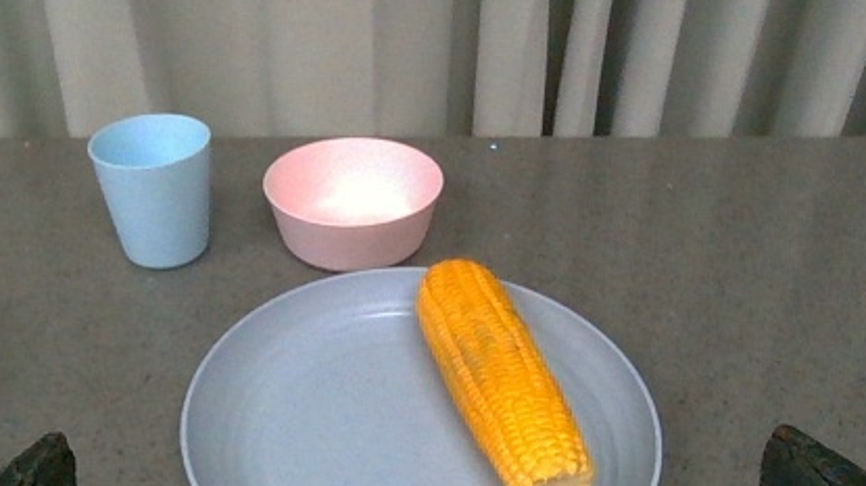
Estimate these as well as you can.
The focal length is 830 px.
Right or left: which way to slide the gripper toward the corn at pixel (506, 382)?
right
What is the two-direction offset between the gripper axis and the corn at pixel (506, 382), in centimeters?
right 6.5, then down 16.9
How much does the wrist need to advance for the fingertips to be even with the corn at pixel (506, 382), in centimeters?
23.0
